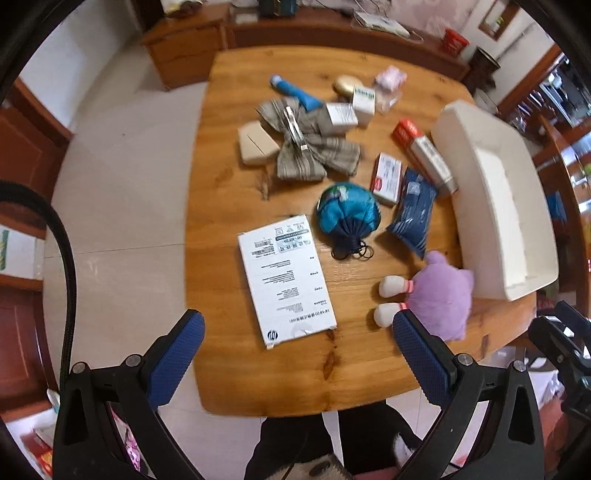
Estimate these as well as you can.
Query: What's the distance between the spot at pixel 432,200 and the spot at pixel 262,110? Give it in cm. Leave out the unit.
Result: 28.0
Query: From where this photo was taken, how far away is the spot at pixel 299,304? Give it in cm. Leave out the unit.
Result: 24.1
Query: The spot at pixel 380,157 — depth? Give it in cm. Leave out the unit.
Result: 30.2
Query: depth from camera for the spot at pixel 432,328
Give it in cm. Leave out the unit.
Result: 21.5
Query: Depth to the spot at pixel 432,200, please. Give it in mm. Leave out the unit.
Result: 275
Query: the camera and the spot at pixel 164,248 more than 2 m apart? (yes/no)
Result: No.
